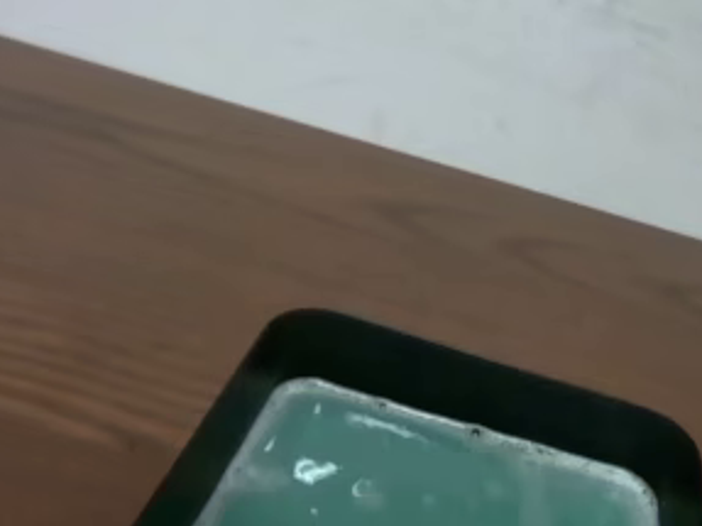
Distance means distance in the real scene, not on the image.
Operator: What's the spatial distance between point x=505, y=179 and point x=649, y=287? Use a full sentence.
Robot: As the crow flies, point x=505, y=179 to point x=649, y=287 is 151 millimeters.
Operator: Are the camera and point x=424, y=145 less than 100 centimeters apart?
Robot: yes
